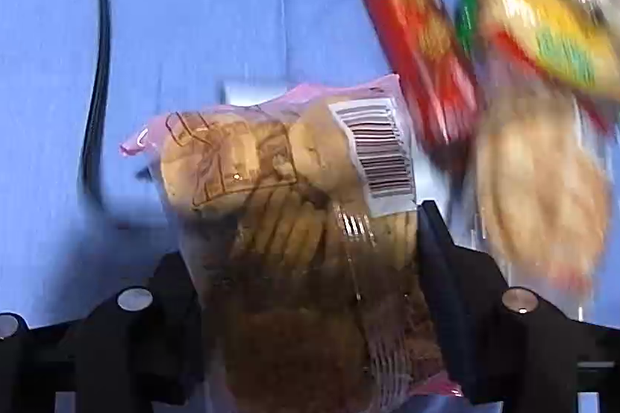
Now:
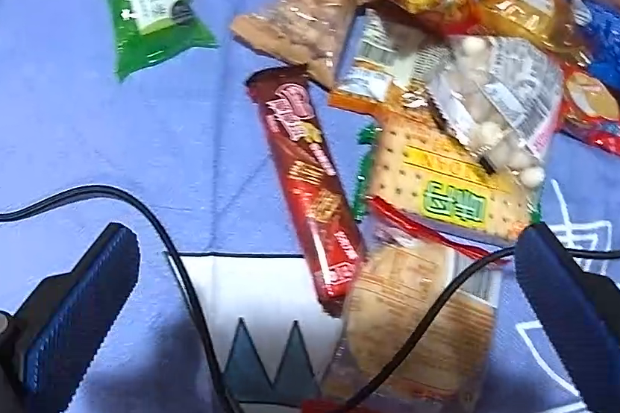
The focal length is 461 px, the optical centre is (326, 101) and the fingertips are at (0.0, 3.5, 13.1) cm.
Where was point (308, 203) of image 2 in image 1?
[413, 31]
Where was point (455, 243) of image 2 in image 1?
[570, 98]
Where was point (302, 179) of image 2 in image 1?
[407, 2]
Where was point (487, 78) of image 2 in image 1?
out of view
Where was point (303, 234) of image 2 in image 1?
[403, 67]
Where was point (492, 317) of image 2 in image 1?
[610, 187]
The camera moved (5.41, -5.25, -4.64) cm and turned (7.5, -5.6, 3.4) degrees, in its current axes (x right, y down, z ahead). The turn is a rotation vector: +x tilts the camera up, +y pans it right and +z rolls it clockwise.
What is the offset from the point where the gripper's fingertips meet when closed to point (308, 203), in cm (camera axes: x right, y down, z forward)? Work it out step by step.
Match in image 1: (413, 31)
Lens distortion: small
Without the rotation = (413, 31) rotated by (-7.5, 5.6, -3.4) degrees = (457, 85)
Parallax in x = 457 − 308 = 149 px
Pixels from centre = 457 − 326 = 131 px
Depth = (focal length × move right − pixels from centre × move ahead) / parallax = (461 × 5.41 − 131 × (-4.64)) / 149 = (2494.01 − (-607.84)) / 149 = 3101.85 / 149 = 20.8 cm
Right of the camera = (x − centre x) × depth / focal length = (308 − 326) × 20.8 / 461 = -0.8 cm
Down from the camera = (y − centre y) × depth / focal length = (203 − 101) × 20.8 / 461 = 4.6 cm
From the fingertips = (right, down, depth) − fingertips = (-0.8, 4.6, 20.8) − (0.0, 3.5, 13.1) = (-0.8, 1.1, 7.7) cm
Between the fingers? no
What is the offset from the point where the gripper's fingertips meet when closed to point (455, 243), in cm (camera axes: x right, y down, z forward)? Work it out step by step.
Match in image 1: (570, 98)
Lens distortion: too large to triangulate
Depth ≈ 20.3 cm
Right of the camera ≈ 6.1 cm
Down from the camera ≈ 6.7 cm
From the fingertips = (right, down, depth) − fingertips = (6.1, 6.7, 20.3) − (0.0, 3.5, 13.1) = (6.1, 3.2, 7.2) cm
Between the fingers? no
